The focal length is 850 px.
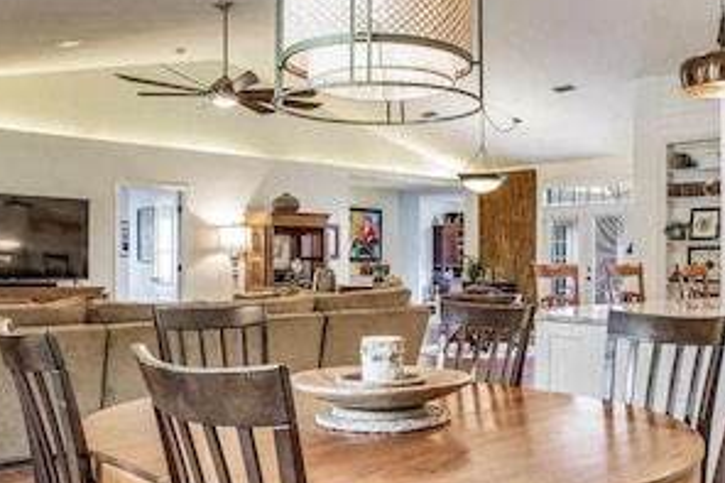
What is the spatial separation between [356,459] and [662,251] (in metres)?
6.94

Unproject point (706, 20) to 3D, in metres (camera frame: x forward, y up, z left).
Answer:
(6.94, 1.84, -2.88)

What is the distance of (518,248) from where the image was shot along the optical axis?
1240 centimetres

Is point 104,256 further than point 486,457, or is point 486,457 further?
point 104,256

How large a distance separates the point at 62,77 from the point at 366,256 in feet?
19.8

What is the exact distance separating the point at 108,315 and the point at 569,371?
2.80 m

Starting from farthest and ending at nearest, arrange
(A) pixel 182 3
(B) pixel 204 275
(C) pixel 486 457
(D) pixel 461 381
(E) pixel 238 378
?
(B) pixel 204 275
(A) pixel 182 3
(D) pixel 461 381
(C) pixel 486 457
(E) pixel 238 378

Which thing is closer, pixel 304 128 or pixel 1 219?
pixel 1 219

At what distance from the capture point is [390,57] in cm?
203

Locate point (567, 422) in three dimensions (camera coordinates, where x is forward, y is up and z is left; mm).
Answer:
(1949, -428, -484)

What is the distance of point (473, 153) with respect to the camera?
12.6m

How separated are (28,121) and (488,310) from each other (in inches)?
307

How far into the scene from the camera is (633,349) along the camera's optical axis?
97.2 inches

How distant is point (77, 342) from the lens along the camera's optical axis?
4.94 meters

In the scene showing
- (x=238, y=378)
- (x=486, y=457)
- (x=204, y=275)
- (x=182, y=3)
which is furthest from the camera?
(x=204, y=275)

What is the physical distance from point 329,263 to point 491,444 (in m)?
10.0

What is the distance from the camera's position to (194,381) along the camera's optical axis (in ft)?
4.25

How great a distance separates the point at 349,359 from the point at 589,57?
4050mm

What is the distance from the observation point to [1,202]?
902 cm

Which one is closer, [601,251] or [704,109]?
[704,109]

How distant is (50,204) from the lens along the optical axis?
9.35 meters

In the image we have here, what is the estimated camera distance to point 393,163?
12.7 m

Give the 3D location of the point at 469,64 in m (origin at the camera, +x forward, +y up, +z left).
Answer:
(1.96, 0.40, -0.25)
